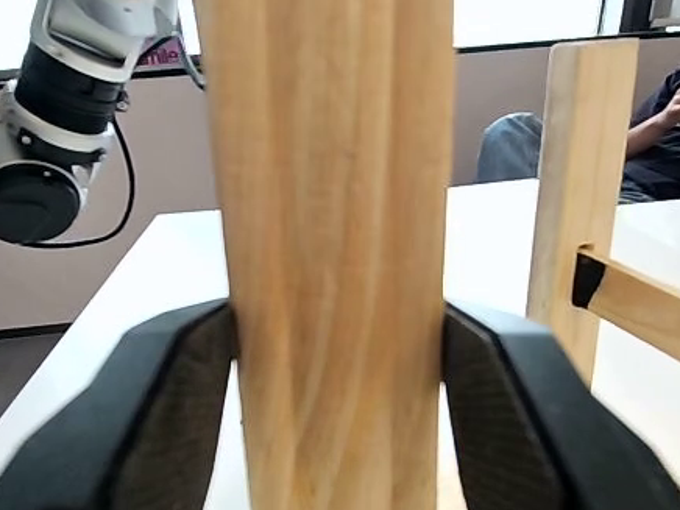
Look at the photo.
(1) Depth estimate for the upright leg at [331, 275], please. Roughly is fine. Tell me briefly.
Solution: The camera sees the upright leg at [331, 275] at a depth of 9 centimeters.
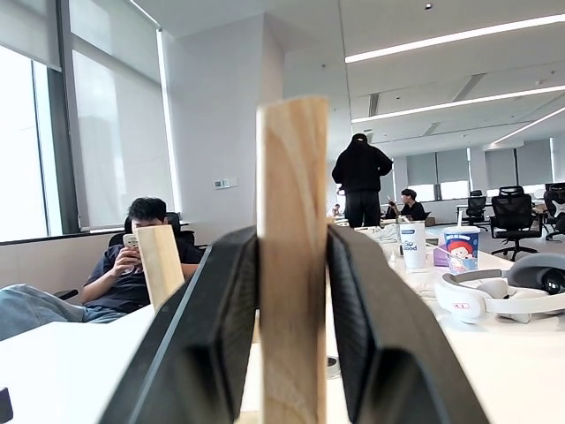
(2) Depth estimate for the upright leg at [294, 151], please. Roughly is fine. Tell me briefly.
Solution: The camera sees the upright leg at [294, 151] at a depth of 8 centimeters.
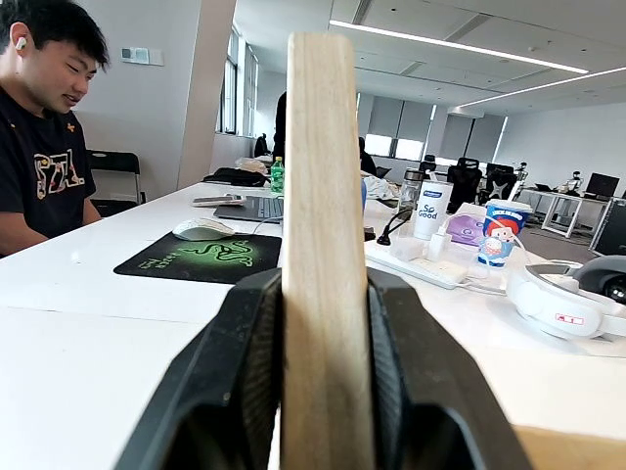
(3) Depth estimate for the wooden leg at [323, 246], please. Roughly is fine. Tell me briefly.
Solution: The camera sees the wooden leg at [323, 246] at a depth of 8 centimeters.
